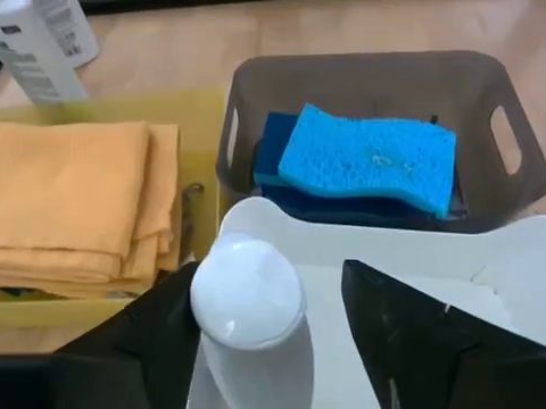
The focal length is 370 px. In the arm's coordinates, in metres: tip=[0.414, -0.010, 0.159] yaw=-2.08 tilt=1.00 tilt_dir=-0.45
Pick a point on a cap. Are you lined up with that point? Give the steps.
Cap: at (247, 289)
Where the gripper would land if lowered vertically: (270, 272)
Error right in the image ~ -0.005 m
Error up in the image ~ -0.013 m
Image right, in the arm's axes = (cos(yaw), sin(yaw)) = (cos(-2.08), sin(-2.08)) = (-0.487, -0.873)
Image up, in the arm's axes = (-sin(yaw), cos(yaw)) = (0.873, -0.487)
Move = error right * image right + error up * image up = -0.005 * (-0.487, -0.873) + (-0.013) * (0.873, -0.487) = (-0.009, 0.011) m
Target = tip + move = (0.414, -0.010) + (-0.009, 0.011) = (0.405, 0.001) m
Length of the move = sqrt((-0.009)**2 + 0.011**2) = 0.014 m
Lined up (within 0.02 m)? 0.014 < 0.02, so yes
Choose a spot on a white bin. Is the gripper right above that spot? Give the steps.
White bin: at (540, 261)
Where the gripper would land if lowered vertically: (270, 272)
Error right in the image ~ 0.154 m
Error up in the image ~ 0.050 m
Image right, in the arm's axes = (cos(yaw), sin(yaw)) = (cos(-2.08), sin(-2.08)) = (-0.487, -0.873)
Image up, in the arm's axes = (-sin(yaw), cos(yaw)) = (0.873, -0.487)
Move = error right * image right + error up * image up = 0.154 * (-0.487, -0.873) + 0.050 * (0.873, -0.487) = (-0.031, -0.159) m
Target = tip + move = (0.414, -0.010) + (-0.031, -0.159) = (0.383, -0.169) m
Length of the move = sqrt((-0.031)**2 + (-0.159)**2) = 0.162 m
Lined up (within 0.02 m)? 0.162 >= 0.02, so no
